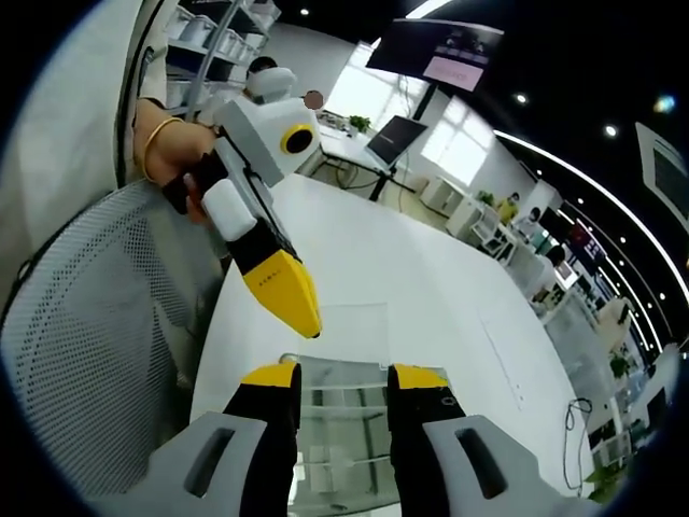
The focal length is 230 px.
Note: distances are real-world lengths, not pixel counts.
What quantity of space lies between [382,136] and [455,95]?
464.2cm

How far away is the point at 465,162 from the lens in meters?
4.404

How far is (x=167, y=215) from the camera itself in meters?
0.182

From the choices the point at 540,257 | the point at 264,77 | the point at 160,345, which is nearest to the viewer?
the point at 264,77

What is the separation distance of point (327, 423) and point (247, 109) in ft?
0.944

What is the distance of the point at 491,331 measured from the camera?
1.588ft

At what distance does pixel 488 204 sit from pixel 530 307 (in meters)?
3.426

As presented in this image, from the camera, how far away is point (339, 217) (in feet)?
1.894

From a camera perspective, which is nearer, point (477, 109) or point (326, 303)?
point (326, 303)

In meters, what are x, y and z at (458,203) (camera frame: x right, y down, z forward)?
(2.393, -1.285, 4.304)

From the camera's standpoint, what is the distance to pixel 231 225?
0.308ft

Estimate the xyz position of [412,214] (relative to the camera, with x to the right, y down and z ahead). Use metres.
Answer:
(1.101, -0.794, 3.551)

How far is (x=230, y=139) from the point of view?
119 millimetres

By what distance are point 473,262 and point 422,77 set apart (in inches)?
30.22

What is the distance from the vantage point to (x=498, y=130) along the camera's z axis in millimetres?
3840

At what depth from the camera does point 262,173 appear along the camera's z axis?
0.522 ft

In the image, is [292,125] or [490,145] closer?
[292,125]

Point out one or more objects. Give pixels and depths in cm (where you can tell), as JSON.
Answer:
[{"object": "box", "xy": [333, 427], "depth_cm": 19.8}, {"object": "mesh chair", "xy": [85, 354]}, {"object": "clear divider", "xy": [355, 329]}]
